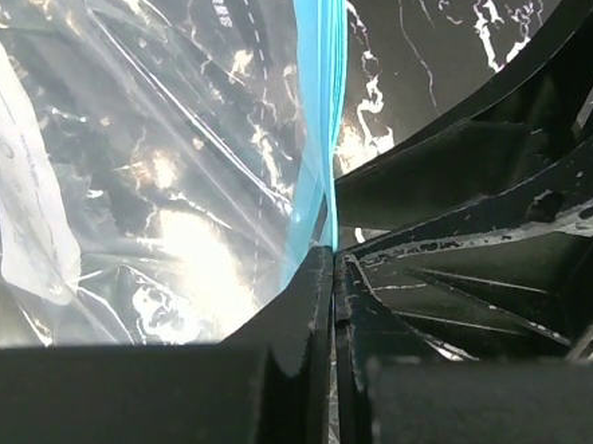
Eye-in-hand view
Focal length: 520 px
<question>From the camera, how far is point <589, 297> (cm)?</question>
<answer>Its depth is about 13.1 centimetres.</answer>
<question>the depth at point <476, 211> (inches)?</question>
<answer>Looks like 5.2 inches.</answer>
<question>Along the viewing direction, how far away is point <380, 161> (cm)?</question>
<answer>Somewhere near 17.7 centimetres.</answer>
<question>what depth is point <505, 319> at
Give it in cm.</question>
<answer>Close to 15.3 centimetres.</answer>
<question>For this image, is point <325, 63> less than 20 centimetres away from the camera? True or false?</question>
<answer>true</answer>
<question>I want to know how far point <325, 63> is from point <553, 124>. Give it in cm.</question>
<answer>About 8.5 centimetres.</answer>
